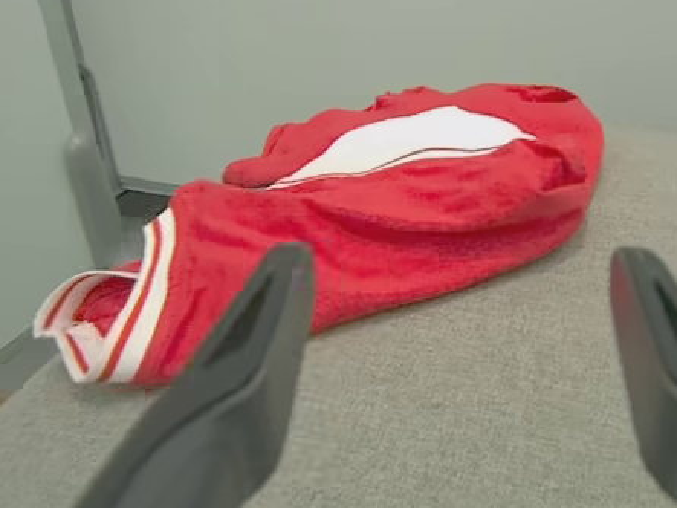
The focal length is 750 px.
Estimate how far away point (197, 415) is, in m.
0.07
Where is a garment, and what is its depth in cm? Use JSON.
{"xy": [428, 187], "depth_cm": 34.8}
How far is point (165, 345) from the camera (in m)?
0.29
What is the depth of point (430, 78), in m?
0.84
